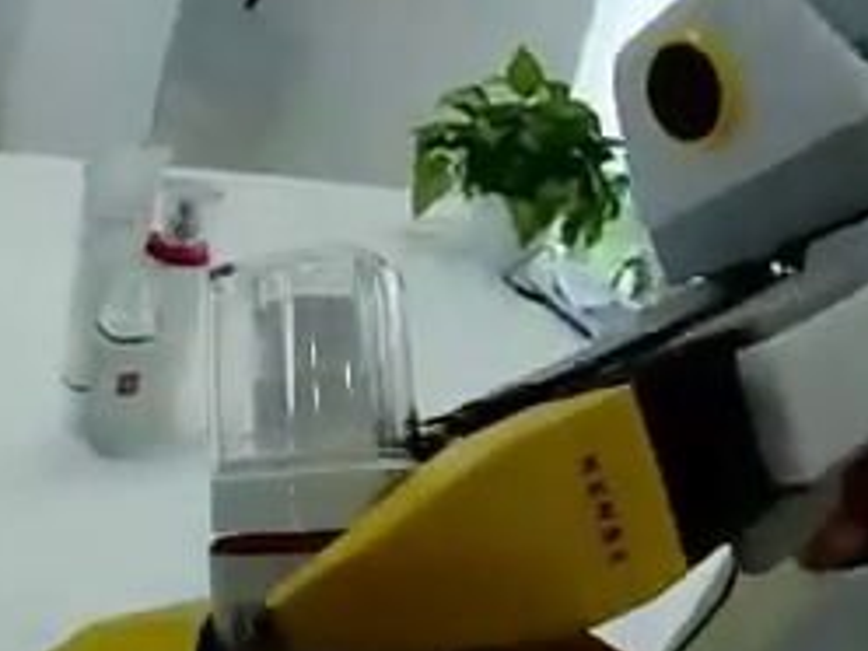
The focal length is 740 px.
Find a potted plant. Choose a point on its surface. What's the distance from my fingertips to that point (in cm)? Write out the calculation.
Where the fingertips would meet: pixel (314, 552), depth: about 12.4 cm
Potted plant: pixel (516, 148), depth: about 113.6 cm
Ahead = object depth - fingertip depth = 113.6 - 12.4 = 101.2 cm
Right of the fingertips: about 29.9 cm
Down from the fingertips: about -23.8 cm
Distance = sqrt(ahead^2 + right^2 + down^2) = sqrt(101.2^2 + 29.9^2 + (-23.8)^2) = 108.2 cm
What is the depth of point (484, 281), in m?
1.162
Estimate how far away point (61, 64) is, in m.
2.697
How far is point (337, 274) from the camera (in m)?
0.106
